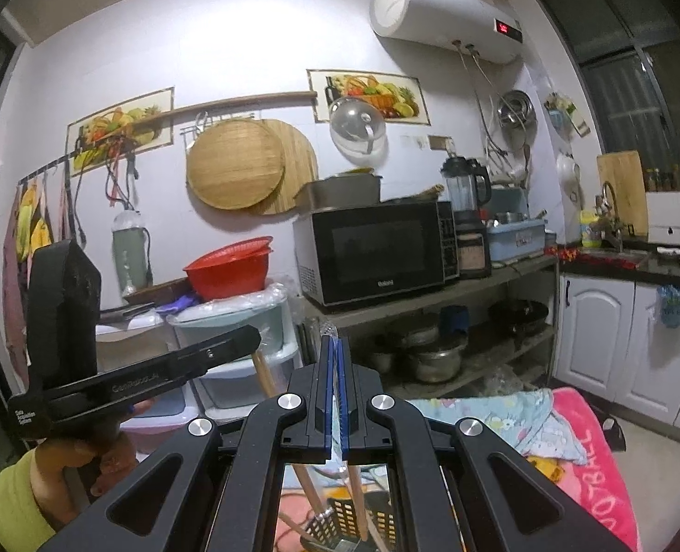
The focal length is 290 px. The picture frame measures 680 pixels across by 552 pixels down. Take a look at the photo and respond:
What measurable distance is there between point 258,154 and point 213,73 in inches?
19.07

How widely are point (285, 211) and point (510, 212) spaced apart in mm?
1028

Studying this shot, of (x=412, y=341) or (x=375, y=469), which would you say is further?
(x=412, y=341)

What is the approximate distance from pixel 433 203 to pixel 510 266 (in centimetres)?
46.6

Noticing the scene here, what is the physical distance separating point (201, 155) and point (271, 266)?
513 millimetres

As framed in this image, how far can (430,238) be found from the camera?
2.688ft

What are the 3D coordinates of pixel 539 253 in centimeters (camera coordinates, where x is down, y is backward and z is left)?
(-10.4, -108.2, -92.9)

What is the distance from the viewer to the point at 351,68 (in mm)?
1075

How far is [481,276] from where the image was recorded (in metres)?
0.915

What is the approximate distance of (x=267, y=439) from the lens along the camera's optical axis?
0.063m

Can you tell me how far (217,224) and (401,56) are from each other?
48.90 inches

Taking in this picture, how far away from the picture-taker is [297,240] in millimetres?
1007

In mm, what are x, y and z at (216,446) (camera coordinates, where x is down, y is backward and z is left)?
(47, -62, 34)

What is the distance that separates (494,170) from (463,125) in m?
0.297

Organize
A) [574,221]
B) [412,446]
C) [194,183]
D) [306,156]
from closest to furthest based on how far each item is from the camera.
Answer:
1. [412,446]
2. [194,183]
3. [306,156]
4. [574,221]

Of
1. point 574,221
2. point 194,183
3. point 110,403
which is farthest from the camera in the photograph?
point 574,221

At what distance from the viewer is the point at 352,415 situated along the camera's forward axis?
0.256ft

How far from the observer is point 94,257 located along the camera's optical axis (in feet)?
2.759

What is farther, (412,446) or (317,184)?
(317,184)

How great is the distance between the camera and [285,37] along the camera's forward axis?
3.180 feet

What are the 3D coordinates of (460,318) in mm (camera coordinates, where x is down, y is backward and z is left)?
(173, -1079, -490)

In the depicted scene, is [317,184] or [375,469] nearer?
[375,469]

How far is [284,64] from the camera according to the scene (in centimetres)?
98.8
